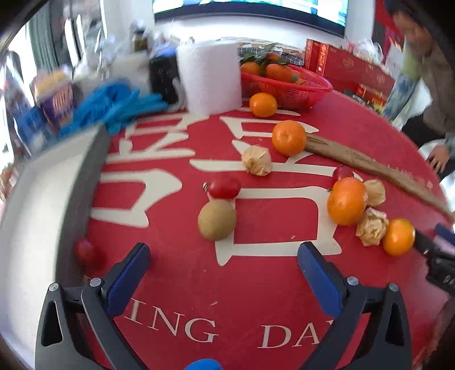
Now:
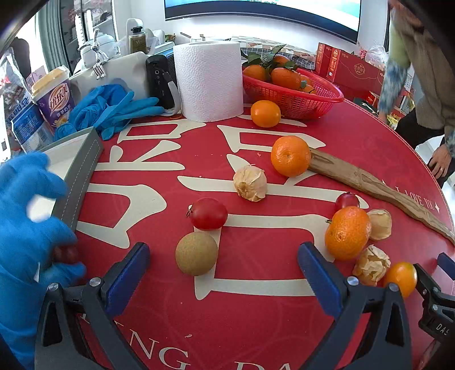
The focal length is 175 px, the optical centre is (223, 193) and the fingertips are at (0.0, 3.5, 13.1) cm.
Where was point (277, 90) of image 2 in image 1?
[273, 83]
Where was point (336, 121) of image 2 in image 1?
[328, 110]
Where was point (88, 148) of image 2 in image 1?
[97, 143]
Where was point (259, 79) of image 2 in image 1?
[255, 75]
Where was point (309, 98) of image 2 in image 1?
[302, 89]
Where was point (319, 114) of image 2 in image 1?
[311, 104]
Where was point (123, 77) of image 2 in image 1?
[128, 77]
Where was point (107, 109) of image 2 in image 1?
[112, 107]
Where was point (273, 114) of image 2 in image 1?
[270, 105]
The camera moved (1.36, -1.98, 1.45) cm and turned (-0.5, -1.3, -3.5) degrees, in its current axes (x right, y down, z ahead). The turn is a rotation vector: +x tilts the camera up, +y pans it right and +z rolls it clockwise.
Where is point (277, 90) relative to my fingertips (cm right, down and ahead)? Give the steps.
In image 1: (273, 83)
Lens distortion: too large to triangulate
Estimated depth ≈ 16.4 cm
Right of the camera ≈ 6.1 cm
Down from the camera ≈ -11.6 cm
From the fingertips = (right, down, depth) - fingertips = (6.1, -11.6, 16.4) - (0.0, 3.5, 13.1) = (6.1, -15.1, 3.3) cm
Would closing now pinch that exact spot? no
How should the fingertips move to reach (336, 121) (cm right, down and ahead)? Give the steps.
In image 1: (328, 110)
Lens distortion: too large to triangulate
Estimated depth ≈ 22.5 cm
Right of the camera ≈ 18.7 cm
Down from the camera ≈ -11.9 cm
From the fingertips = (right, down, depth) - fingertips = (18.7, -11.9, 22.5) - (0.0, 3.5, 13.1) = (18.7, -15.4, 9.4) cm
Would closing now pinch that exact spot? no
